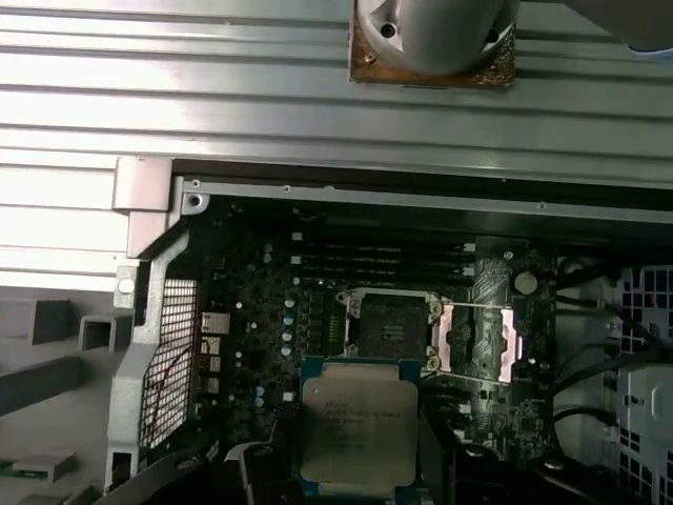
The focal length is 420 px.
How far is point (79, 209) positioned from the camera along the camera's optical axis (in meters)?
0.40

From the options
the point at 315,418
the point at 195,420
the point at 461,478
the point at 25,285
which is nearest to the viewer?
the point at 461,478

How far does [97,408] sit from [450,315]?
1.082 feet

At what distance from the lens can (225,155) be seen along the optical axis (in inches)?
15.86

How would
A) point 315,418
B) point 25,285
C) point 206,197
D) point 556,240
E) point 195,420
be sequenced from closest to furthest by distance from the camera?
1. point 315,418
2. point 206,197
3. point 195,420
4. point 556,240
5. point 25,285

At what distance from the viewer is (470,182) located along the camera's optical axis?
0.22 meters

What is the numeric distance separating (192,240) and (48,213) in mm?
247

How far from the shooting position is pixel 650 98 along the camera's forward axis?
404 mm

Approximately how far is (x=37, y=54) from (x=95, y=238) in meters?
0.20

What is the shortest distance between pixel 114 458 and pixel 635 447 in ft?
1.30

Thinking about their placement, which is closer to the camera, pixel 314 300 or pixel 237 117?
pixel 314 300

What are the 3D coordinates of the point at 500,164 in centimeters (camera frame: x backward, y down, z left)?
(-40.0, -8.9, -15.9)

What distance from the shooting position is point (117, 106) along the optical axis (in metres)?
0.41

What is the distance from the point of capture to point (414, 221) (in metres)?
0.32

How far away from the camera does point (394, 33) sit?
1.230 ft

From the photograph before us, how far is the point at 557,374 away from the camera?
371mm

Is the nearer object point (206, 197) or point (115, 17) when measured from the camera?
point (206, 197)

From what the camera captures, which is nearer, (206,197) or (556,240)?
(206,197)

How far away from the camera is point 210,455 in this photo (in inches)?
13.20

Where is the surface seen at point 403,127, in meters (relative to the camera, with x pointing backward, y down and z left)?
(-0.404, -0.125, -0.067)

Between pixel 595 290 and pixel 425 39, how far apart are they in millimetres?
273

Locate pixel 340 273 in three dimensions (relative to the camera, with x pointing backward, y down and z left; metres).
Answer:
(-0.369, 0.014, -0.005)

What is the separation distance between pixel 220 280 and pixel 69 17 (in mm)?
315
